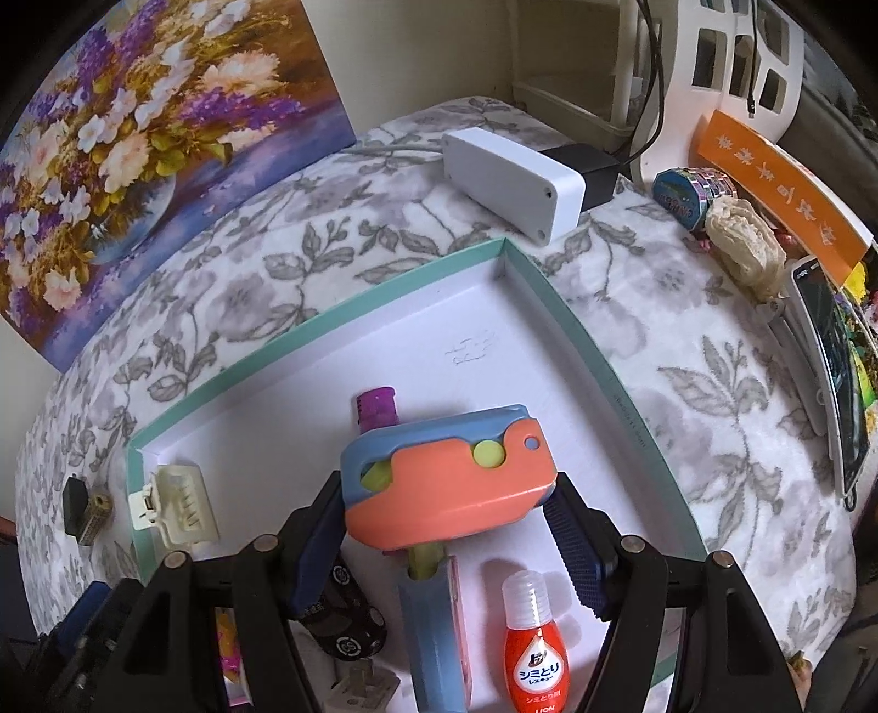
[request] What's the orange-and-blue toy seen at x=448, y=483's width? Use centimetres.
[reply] My estimate is 4 cm.
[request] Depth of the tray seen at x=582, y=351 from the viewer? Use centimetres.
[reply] That's 15 cm.
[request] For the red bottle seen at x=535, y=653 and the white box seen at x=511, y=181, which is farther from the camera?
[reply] The white box, it's more distant.
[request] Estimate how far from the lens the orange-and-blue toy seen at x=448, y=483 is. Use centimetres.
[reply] Close to 10 cm.
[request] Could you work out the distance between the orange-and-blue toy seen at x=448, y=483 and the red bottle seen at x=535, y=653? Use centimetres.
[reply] ~8 cm
